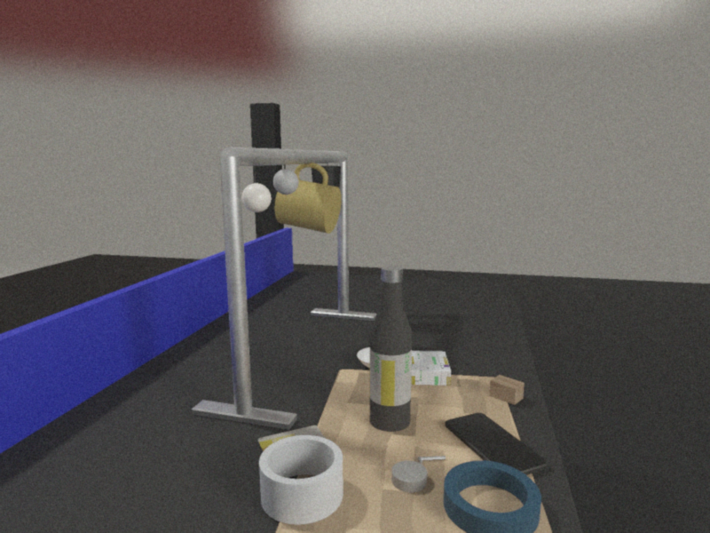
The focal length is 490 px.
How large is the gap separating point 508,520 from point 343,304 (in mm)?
742

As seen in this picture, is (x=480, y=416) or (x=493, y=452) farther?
(x=480, y=416)

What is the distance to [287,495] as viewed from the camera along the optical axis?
518mm

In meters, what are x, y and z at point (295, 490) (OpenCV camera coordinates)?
(-0.062, 0.234, 0.516)

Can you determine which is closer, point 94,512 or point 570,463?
point 94,512

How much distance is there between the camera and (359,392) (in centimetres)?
82.1

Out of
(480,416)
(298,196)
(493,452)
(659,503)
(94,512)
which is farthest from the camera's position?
(659,503)

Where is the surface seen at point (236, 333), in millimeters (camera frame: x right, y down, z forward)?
(-169, 95, 704)

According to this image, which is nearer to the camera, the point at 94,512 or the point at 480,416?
the point at 94,512

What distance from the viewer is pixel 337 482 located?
544mm

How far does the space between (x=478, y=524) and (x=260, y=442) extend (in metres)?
0.308

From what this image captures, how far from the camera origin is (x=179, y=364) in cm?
94.0

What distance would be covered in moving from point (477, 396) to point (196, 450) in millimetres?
437

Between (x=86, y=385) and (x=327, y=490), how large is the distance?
1.614ft

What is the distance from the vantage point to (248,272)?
4.492 feet

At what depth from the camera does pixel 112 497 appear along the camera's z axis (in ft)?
1.879

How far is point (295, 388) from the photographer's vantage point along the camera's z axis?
0.841 m

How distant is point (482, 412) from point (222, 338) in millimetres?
586

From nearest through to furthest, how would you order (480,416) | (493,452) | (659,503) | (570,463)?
1. (493,452)
2. (480,416)
3. (659,503)
4. (570,463)

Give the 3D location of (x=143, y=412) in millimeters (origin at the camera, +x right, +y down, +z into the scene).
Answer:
(-326, 225, 763)

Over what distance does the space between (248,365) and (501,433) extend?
1.216ft

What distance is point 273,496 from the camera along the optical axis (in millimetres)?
526

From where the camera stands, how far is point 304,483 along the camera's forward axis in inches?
20.32
